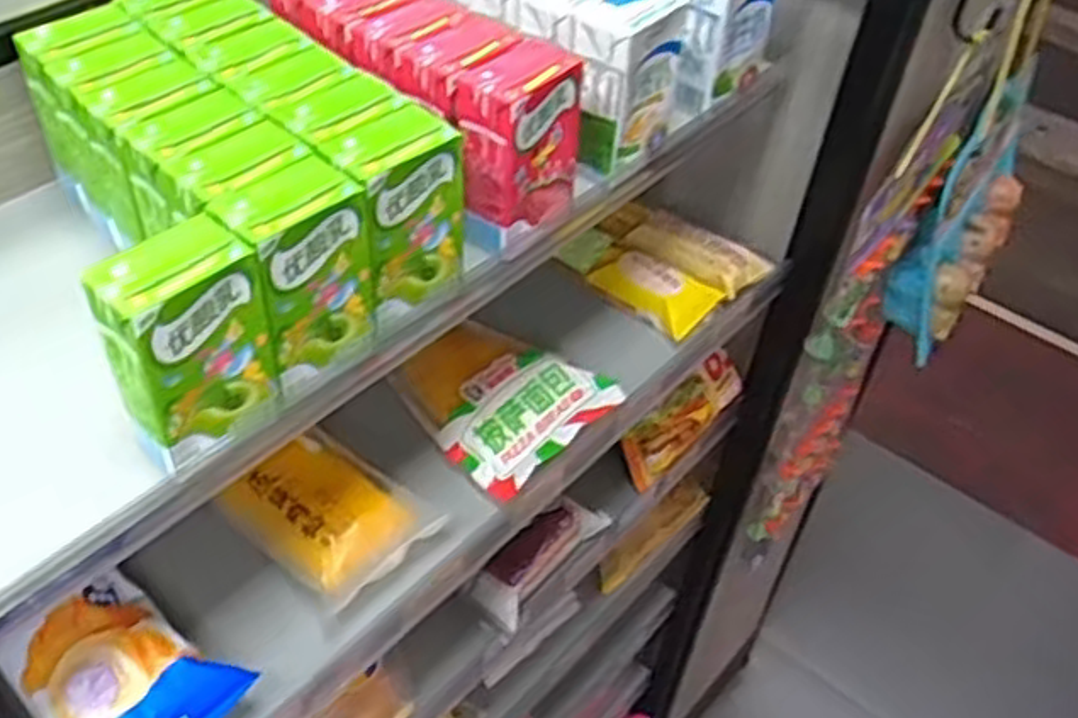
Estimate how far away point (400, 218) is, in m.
0.524
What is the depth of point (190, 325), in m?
0.451
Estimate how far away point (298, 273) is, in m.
0.492
